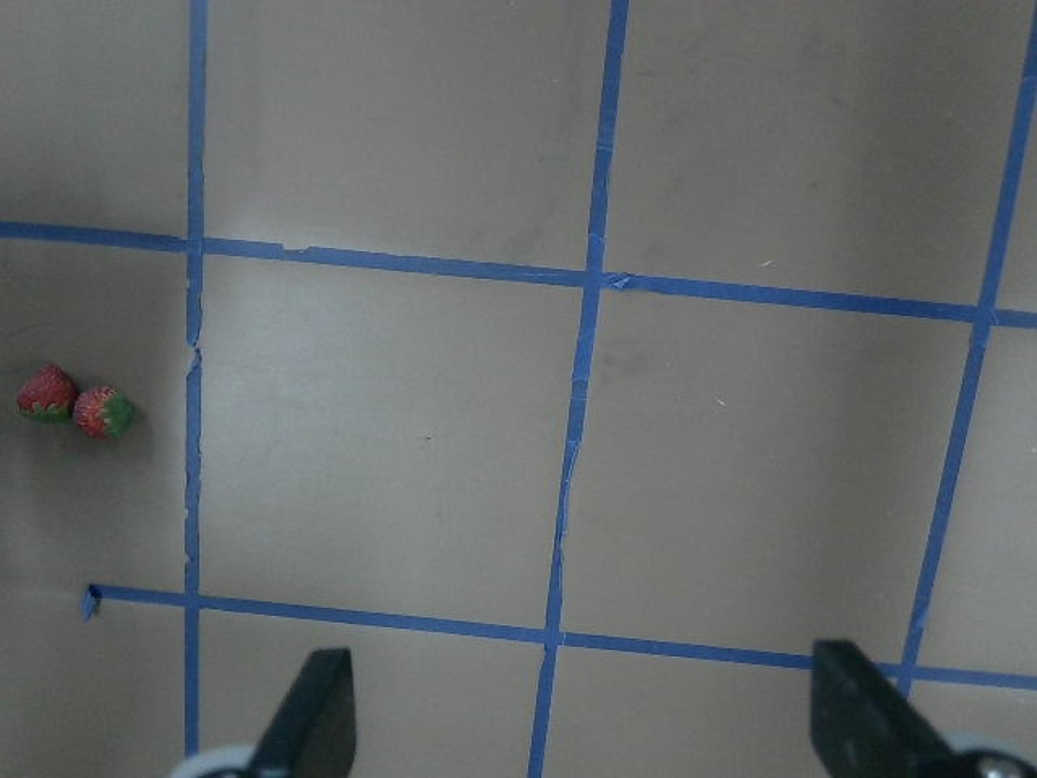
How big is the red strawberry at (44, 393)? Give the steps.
Physical span ≈ 3.2 cm
Edge pixels: (30, 379), (69, 418)
Span in pixels = √((69 - 30)² + (418 - 379)²) = 55 px
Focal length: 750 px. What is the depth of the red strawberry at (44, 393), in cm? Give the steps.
Depth = focal length × physical span / span in pixels = 750 × 3.2 / 55 = 43.6 cm
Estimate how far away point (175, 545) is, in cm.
50.2
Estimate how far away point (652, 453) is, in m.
0.478
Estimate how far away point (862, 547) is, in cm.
48.5
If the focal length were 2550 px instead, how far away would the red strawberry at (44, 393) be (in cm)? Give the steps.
Depth = focal length × physical span / span in pixels = 2550 × 3.2 / 55 = 148.4 cm
